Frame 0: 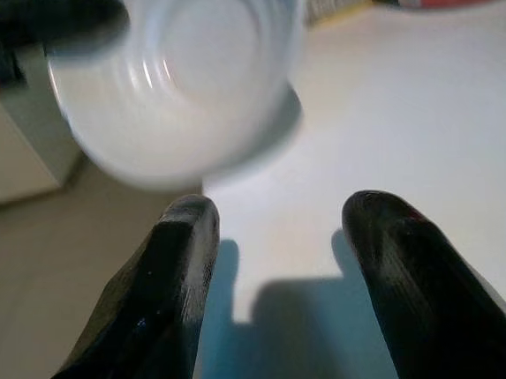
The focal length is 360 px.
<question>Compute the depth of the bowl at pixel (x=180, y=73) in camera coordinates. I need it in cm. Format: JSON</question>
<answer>{"result_cm": 23.5}</answer>
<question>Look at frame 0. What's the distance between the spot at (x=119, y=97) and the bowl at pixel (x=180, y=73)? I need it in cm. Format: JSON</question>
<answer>{"result_cm": 4.5}</answer>
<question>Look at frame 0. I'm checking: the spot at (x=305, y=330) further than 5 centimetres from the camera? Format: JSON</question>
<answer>{"result": true}</answer>
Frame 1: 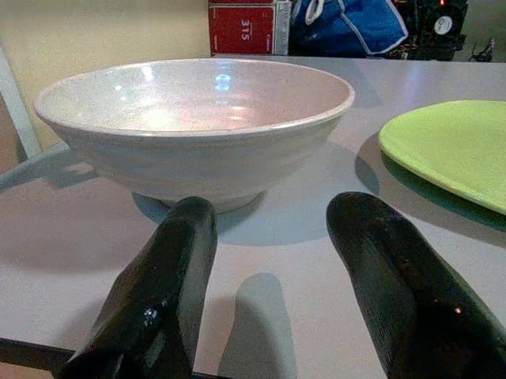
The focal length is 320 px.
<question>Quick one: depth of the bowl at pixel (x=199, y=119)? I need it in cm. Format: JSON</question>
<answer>{"result_cm": 23.6}</answer>
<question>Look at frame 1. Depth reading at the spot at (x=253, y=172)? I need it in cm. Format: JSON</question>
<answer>{"result_cm": 13.0}</answer>
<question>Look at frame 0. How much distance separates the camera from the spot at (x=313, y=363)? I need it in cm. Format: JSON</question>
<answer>{"result_cm": 10.5}</answer>
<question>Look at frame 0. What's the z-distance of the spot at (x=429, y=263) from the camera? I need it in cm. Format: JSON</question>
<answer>{"result_cm": 6.6}</answer>
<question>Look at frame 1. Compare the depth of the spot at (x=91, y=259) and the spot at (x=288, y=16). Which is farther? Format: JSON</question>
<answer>{"result": "spot at (x=288, y=16)"}</answer>
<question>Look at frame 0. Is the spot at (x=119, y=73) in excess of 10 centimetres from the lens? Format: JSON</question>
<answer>{"result": true}</answer>
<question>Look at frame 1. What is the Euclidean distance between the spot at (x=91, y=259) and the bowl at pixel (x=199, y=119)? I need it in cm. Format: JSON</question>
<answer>{"result_cm": 12.5}</answer>
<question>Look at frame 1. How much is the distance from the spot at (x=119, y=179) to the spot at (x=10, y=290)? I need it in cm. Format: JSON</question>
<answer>{"result_cm": 6.8}</answer>
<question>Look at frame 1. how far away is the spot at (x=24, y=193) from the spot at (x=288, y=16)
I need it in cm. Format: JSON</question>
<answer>{"result_cm": 70.9}</answer>
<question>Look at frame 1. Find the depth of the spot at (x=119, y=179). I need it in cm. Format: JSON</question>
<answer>{"result_cm": 13.5}</answer>
